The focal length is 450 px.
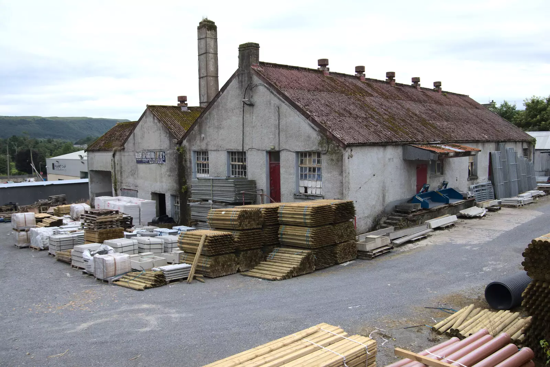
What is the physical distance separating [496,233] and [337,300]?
9726mm

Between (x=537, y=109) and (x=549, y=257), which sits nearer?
(x=549, y=257)

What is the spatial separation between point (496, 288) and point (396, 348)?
15.7ft

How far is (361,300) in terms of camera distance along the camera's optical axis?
419 inches

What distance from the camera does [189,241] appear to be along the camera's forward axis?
14.0 meters

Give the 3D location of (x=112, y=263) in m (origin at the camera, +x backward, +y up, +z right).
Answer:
(-13.58, -2.38, -4.87)

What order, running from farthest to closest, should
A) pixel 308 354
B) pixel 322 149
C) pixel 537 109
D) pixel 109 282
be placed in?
pixel 537 109
pixel 322 149
pixel 109 282
pixel 308 354

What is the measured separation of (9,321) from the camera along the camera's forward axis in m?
10.3

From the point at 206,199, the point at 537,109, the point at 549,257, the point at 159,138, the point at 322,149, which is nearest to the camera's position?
the point at 549,257

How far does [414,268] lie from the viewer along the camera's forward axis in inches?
529

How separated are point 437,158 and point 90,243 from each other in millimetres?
13897

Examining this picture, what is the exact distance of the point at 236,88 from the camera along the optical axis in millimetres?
19641

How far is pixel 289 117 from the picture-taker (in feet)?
57.7

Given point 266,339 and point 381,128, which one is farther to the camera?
point 381,128

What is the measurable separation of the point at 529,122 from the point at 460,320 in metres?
40.0

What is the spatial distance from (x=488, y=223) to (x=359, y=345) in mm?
15558

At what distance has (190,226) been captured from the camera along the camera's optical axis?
20.8 m

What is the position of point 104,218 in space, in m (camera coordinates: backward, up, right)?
(-17.70, -1.36, -6.67)

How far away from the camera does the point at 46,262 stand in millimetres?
16703

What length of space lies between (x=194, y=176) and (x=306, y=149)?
293 inches

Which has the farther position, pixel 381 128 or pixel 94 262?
pixel 381 128

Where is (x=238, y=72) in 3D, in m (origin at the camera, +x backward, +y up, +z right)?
(-19.44, 4.77, -1.57)

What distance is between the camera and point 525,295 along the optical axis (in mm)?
7977
